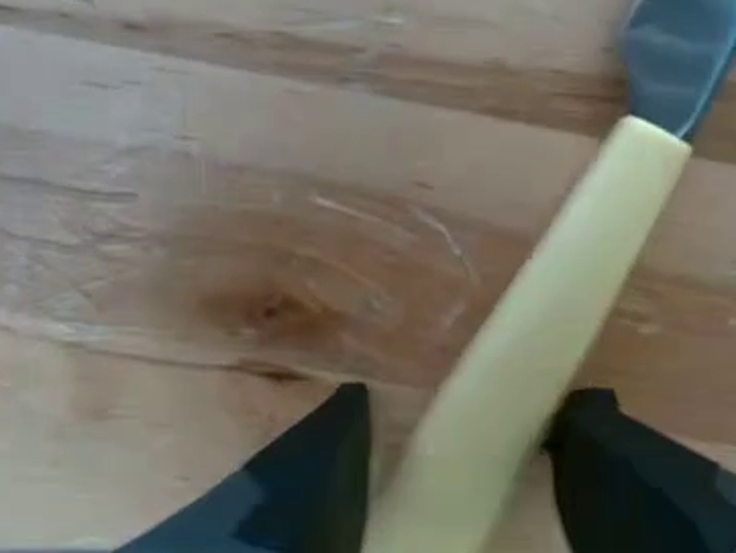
The knife at (514, 374) is at a depth of 9 cm.
The distance between the lens and the point at (64, 84) is 9 cm.
Between the point at (527, 88) and the knife at (514, 374), the distance is 4 cm.
The distance from the camera to the point at (510, 474) is 10 cm.
